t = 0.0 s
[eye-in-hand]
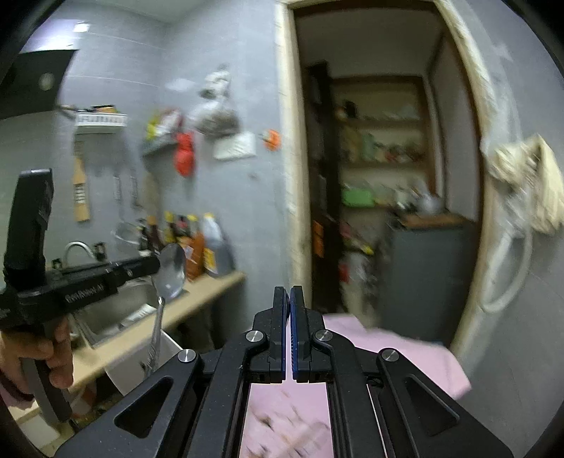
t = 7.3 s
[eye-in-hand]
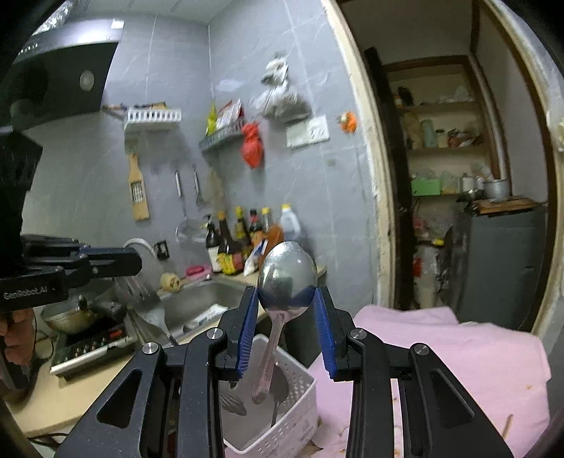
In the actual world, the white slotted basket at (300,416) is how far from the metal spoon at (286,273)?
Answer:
~170 mm
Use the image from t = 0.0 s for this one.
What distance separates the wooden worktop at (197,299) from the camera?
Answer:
~660 mm
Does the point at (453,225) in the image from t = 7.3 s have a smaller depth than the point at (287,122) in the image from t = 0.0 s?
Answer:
no
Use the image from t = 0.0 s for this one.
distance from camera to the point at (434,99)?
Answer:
~1172 mm
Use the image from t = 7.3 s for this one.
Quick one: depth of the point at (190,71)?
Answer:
~842 mm
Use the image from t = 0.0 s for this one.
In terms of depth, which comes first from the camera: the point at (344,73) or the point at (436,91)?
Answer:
the point at (436,91)
